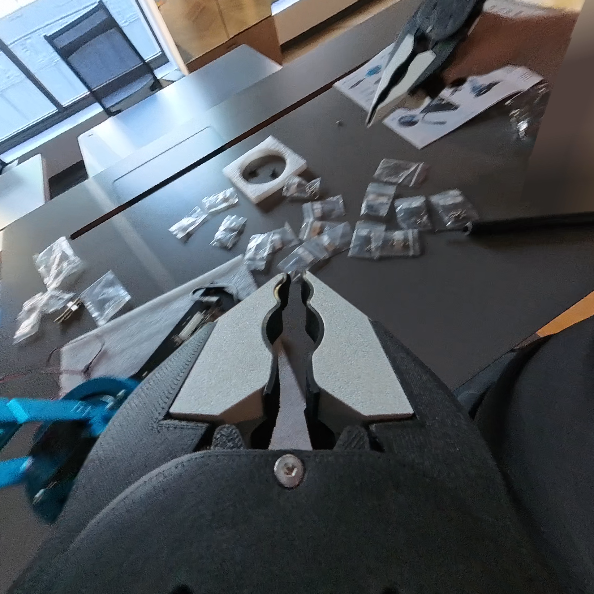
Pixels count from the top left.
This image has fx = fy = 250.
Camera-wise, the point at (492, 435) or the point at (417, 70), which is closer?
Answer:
The point at (492, 435)
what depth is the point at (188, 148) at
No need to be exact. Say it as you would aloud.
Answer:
Fifty-six centimetres
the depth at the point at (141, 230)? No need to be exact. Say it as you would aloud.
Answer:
Forty-seven centimetres
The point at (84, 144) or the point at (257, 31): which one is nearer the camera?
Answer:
The point at (84, 144)
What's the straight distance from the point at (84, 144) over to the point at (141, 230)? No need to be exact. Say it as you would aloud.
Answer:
One hundred sixty centimetres
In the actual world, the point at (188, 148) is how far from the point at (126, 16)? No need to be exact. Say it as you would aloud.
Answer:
Three hundred seventeen centimetres
